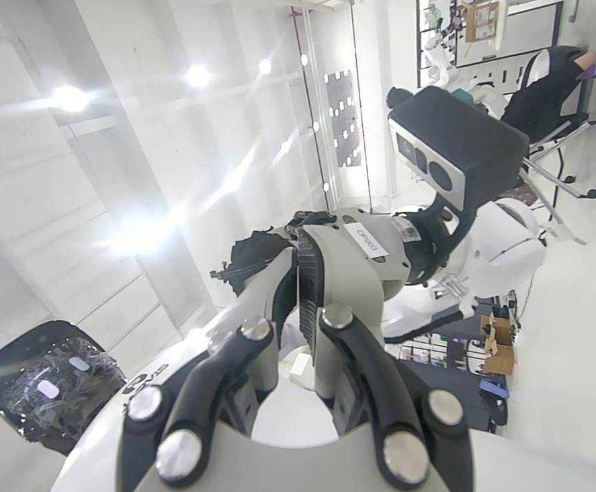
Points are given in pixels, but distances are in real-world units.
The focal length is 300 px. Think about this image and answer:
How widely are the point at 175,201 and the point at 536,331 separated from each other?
456.6cm

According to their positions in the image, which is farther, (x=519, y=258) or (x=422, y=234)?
(x=519, y=258)

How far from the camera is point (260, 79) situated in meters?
5.148

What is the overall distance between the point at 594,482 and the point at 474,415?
4.457m

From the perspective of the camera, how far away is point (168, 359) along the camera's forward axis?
1.369 ft

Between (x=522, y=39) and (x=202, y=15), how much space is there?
4017mm

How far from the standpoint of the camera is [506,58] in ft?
9.092

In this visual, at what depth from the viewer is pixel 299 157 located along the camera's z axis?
6193mm

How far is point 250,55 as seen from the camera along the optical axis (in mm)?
4954

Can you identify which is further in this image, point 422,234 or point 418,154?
point 422,234

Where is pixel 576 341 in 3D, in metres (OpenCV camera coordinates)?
(2.007, 0.684, 2.170)

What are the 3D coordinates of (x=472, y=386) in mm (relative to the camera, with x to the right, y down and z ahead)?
(2167, 1745, 3745)

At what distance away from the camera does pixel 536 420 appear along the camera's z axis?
2.776 meters

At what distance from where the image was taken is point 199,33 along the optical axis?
13.951ft

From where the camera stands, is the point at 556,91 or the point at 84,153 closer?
the point at 556,91

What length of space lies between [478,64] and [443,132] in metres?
3.565

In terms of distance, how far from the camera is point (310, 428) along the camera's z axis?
0.331m

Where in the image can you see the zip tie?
(299, 297)
